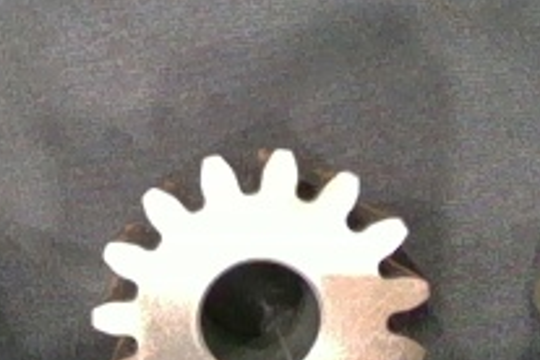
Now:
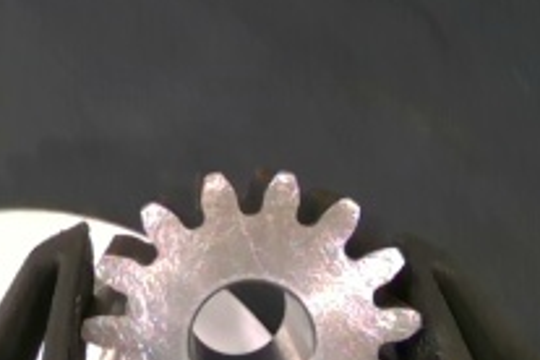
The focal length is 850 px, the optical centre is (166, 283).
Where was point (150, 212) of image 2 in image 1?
moved
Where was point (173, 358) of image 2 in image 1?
moved
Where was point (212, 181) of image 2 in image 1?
moved
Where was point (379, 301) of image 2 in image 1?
on the gripper
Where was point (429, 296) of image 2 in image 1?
on the gripper
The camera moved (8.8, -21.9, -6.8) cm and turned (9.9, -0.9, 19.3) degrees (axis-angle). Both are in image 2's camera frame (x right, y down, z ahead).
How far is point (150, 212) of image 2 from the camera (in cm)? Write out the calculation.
Same point in image 1: it moved, so can't triangulate
Depth by eye ≈ 10.3 cm
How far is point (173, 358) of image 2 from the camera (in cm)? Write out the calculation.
Same point in image 1: it moved, so can't triangulate
Depth by eye ≈ 10.6 cm
